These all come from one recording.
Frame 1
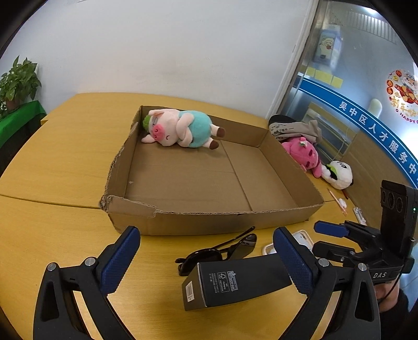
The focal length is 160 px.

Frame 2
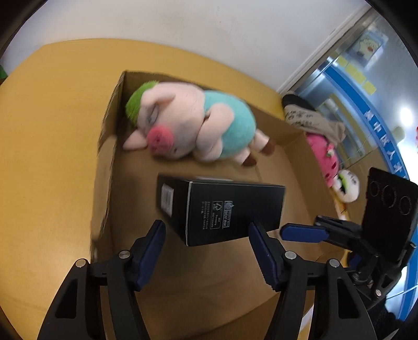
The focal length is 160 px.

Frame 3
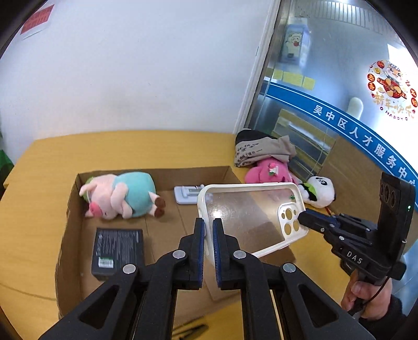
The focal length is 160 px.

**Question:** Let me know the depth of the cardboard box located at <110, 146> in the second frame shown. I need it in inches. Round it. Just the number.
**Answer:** 4

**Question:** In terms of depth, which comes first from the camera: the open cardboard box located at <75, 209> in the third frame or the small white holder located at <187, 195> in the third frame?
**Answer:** open cardboard box

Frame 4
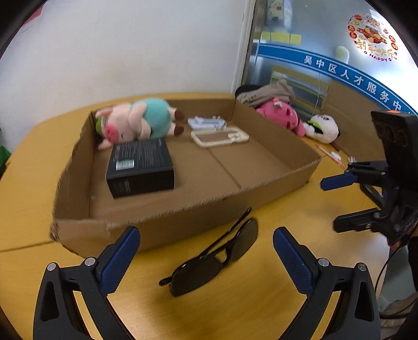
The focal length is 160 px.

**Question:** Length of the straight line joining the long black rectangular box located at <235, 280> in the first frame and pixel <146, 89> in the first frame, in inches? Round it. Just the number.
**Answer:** 38

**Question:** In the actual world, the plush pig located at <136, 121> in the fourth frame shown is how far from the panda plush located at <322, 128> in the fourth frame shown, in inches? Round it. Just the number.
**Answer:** 27

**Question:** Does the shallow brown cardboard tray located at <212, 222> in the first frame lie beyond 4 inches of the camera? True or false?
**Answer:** true

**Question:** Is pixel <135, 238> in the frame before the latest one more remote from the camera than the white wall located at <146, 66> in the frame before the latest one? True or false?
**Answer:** false

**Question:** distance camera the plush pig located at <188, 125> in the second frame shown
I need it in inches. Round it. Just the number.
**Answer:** 7

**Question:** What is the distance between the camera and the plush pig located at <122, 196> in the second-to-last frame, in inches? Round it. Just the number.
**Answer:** 12

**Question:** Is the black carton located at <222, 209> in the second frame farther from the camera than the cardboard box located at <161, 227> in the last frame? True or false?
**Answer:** false

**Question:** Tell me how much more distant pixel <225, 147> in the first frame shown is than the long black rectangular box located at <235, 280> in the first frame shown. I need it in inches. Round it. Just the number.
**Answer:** 15

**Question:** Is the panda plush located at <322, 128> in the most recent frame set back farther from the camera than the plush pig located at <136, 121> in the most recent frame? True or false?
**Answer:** true

